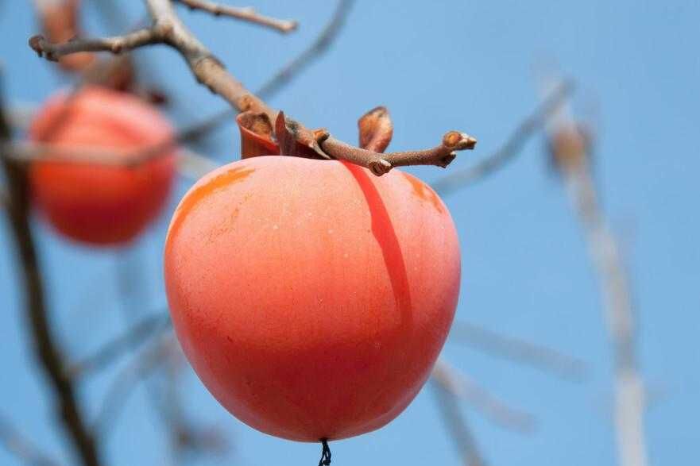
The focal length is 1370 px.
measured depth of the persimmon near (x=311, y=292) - 29.1 cm
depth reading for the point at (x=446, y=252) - 31.4 cm
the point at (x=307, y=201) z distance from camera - 29.5 cm
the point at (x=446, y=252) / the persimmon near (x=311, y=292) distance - 3.8 cm
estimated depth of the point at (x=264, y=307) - 29.2 cm
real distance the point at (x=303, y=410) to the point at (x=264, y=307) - 2.7 cm
